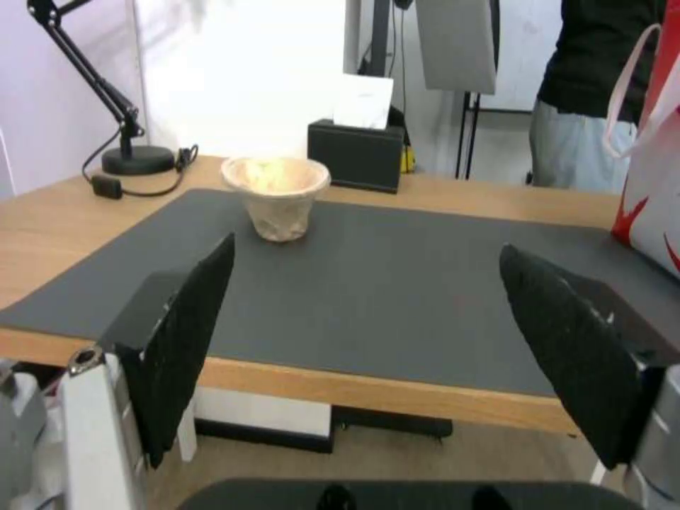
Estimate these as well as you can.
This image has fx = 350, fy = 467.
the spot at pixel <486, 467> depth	122.9 centimetres
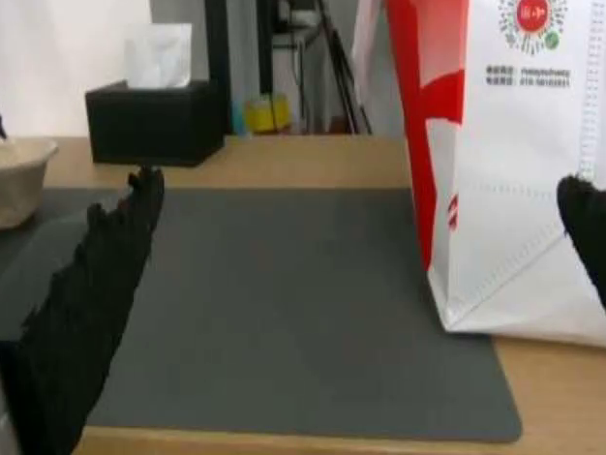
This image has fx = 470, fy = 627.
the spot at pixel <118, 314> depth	10.2 centimetres
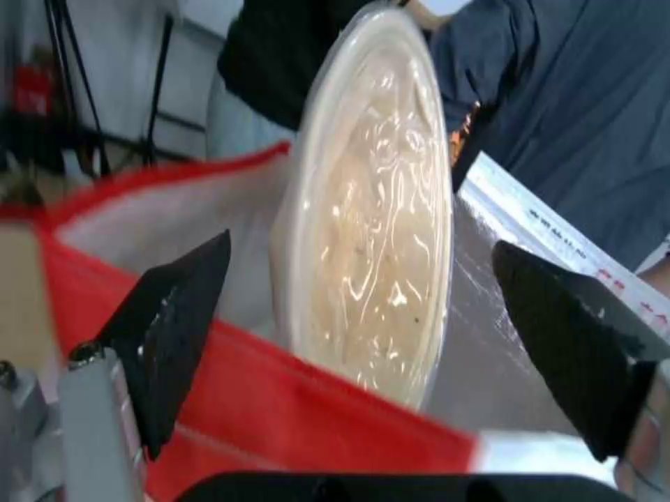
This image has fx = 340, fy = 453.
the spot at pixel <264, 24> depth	89.8 centimetres
